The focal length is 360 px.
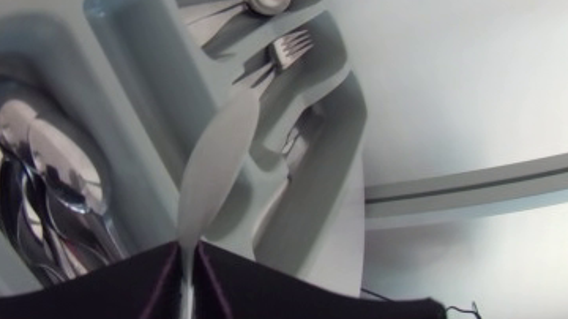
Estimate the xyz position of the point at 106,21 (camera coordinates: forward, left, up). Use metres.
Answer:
(0.144, 0.080, 0.066)

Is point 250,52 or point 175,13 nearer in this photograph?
point 175,13

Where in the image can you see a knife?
(218,165)

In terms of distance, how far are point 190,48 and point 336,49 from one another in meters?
0.225

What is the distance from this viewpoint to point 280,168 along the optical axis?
0.676ft

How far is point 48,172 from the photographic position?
106 millimetres

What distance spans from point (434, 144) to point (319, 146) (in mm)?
474

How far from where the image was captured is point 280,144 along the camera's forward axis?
0.260 m

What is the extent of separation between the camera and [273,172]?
20.0 centimetres

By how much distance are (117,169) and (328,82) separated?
23.0cm

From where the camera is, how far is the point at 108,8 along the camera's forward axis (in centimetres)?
13.9

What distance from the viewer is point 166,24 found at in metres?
0.144

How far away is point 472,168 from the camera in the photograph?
0.726 meters

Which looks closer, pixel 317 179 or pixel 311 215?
pixel 311 215

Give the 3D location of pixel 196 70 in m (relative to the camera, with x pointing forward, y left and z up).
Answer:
(0.154, 0.038, 0.040)

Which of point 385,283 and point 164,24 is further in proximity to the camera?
point 385,283

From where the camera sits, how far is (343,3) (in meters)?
0.593

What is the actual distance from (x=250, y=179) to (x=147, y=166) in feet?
0.207
